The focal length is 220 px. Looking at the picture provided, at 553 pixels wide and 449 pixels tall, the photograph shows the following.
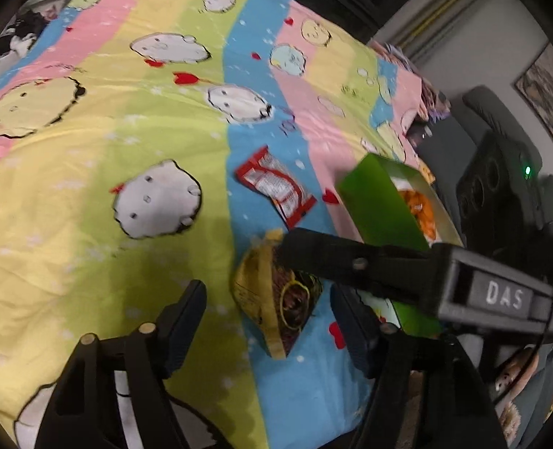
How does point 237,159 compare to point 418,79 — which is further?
point 418,79

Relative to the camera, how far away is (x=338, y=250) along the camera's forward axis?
0.080 meters

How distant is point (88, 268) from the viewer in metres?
0.099

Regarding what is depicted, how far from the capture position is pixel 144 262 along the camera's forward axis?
122 mm

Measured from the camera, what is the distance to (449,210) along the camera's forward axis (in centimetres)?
64.1

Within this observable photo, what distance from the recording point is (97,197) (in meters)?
0.124

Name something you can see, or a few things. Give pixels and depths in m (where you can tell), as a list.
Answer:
- dark speaker [496, 192]
- cartoon bedsheet [125, 170]: 0.146 m
- green box [384, 204]: 0.221 m

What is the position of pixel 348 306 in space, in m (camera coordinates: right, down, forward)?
(0.030, 0.034, 0.086)

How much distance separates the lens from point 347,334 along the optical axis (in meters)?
0.084

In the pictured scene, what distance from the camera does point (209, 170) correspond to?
0.189 m

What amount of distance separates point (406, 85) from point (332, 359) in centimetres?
87.2

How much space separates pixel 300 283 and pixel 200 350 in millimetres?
73

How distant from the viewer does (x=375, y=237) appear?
0.768ft

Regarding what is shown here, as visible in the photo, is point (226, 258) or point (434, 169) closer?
point (226, 258)

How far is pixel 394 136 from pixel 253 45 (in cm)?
53.7

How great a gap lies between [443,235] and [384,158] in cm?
19.4

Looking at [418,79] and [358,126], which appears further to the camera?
[418,79]

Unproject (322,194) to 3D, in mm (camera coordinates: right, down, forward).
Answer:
(54, -35, 254)
